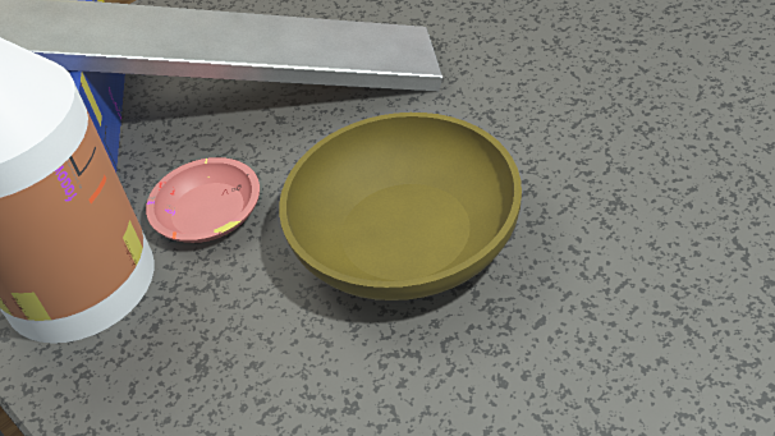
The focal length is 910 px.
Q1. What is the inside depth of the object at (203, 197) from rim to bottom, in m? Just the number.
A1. 0.008

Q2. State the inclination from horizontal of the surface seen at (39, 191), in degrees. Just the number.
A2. 90

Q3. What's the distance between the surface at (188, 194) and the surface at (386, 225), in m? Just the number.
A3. 0.096

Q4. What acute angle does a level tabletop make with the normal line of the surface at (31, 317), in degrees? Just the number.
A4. 1

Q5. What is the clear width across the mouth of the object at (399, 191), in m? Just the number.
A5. 0.092

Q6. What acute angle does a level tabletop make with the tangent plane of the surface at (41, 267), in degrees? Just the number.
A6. 90

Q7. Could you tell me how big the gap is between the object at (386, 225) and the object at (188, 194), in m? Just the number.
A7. 0.020

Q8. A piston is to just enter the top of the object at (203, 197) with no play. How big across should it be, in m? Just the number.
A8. 0.044

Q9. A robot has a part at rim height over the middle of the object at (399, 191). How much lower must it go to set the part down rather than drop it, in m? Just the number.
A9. 0.023

